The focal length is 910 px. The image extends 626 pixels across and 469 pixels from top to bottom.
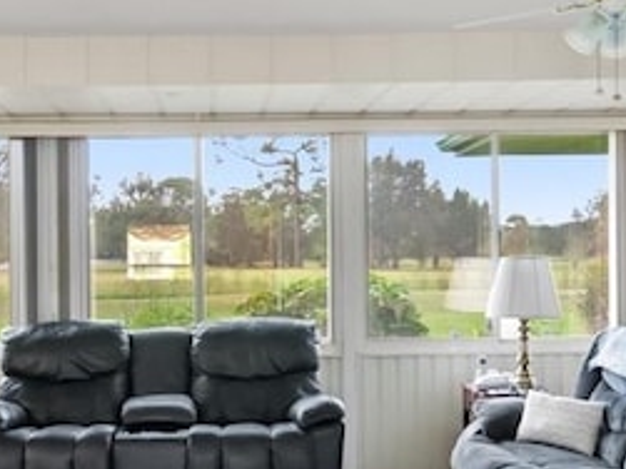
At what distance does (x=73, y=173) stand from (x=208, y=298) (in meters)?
1.14

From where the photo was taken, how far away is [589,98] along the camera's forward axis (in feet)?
17.6

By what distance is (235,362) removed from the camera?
16.2 ft

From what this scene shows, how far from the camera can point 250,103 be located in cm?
518

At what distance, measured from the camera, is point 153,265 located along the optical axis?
18.4 ft

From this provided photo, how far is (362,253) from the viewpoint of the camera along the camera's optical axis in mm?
5712

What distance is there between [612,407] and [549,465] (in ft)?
1.68

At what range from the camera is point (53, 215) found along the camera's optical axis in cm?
546

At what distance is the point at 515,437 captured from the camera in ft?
14.7

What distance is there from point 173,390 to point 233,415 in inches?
14.9

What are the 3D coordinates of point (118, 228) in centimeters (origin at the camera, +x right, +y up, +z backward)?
(-122, 4, -559)

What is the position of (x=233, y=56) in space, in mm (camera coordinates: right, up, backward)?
(-416, 903, -4638)

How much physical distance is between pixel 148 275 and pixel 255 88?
4.98 ft

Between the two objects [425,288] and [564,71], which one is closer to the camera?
[564,71]

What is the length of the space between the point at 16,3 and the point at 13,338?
187 cm

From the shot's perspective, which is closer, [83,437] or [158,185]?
[83,437]

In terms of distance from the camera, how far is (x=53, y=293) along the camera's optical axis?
5456mm

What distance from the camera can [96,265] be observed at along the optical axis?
5.56 meters

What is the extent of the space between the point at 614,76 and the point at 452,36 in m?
0.84

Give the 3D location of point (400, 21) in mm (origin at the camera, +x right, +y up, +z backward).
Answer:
(401, 1015, -4465)
